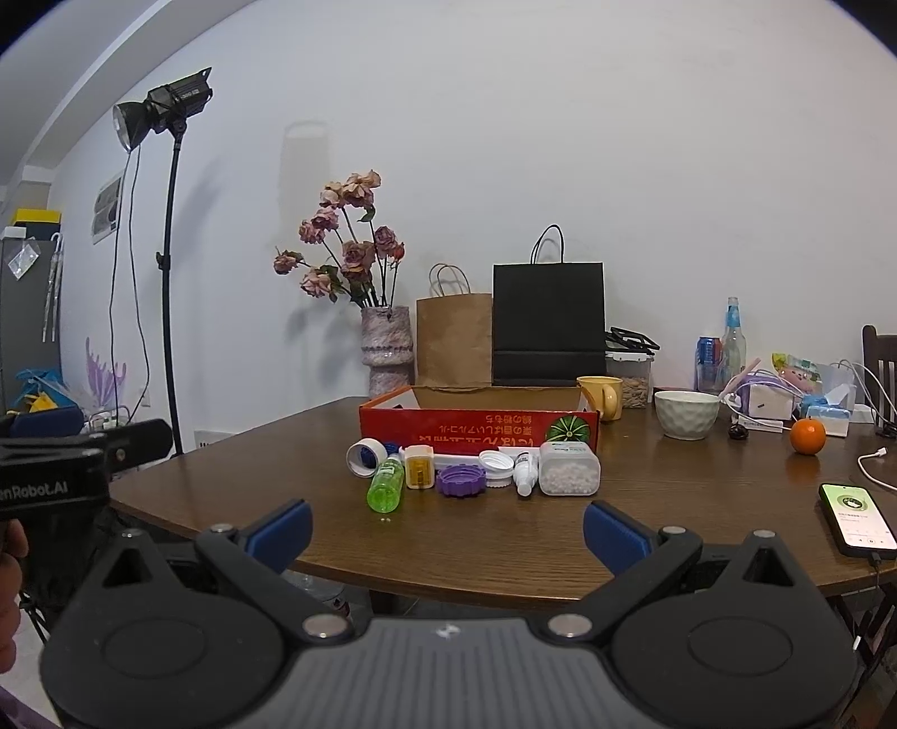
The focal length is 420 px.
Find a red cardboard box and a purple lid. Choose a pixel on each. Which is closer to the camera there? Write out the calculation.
Red cardboard box: at (471, 421), depth ≈ 55.3 cm
Purple lid: at (465, 479), depth ≈ 43.9 cm
Comparison: 43.9 < 55.3
Closer: purple lid
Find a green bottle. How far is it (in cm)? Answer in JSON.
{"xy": [387, 484], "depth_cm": 40.8}
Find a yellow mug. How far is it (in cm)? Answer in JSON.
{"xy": [609, 408], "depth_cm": 72.5}
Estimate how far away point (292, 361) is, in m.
1.247
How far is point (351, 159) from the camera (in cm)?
107.4
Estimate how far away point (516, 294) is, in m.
0.912
